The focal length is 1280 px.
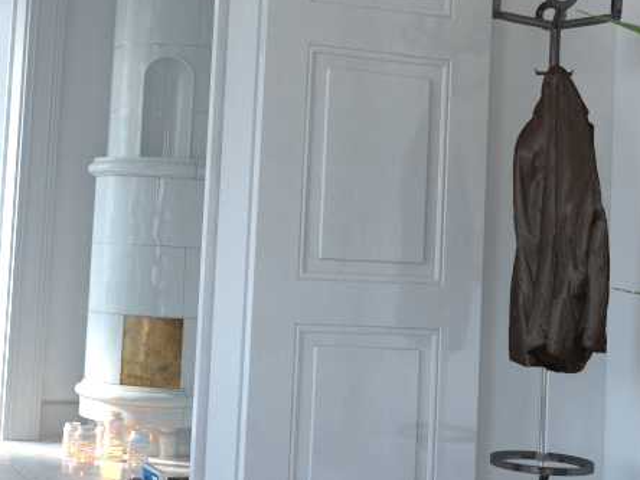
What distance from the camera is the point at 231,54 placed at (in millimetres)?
3472

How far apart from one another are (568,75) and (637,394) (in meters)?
0.97

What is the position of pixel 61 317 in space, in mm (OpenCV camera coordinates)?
(-1253, 378, 6160)

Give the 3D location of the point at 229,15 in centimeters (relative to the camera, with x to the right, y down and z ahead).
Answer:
(-25, -62, 350)

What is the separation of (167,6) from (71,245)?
1272mm

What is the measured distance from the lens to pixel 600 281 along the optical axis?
3135mm

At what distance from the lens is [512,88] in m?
3.64

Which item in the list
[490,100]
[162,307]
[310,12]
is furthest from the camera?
[162,307]

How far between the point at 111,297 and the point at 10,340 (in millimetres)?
598

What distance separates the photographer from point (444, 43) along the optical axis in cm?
345

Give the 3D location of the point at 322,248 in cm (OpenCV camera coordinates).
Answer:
(0, 2, 330)

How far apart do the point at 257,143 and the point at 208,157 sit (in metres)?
0.36

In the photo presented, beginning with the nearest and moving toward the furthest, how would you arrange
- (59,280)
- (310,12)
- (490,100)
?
(310,12) < (490,100) < (59,280)

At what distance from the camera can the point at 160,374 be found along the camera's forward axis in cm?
574

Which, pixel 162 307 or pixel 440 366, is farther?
pixel 162 307

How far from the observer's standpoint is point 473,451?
3493 millimetres

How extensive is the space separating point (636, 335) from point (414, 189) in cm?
78

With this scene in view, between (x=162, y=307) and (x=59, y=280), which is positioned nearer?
(x=162, y=307)

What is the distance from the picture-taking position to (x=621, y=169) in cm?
374

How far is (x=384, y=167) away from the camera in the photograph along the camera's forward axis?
3.37 meters

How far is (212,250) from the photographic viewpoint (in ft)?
11.7

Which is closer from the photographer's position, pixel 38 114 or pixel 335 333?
pixel 335 333

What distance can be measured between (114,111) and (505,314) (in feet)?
9.38
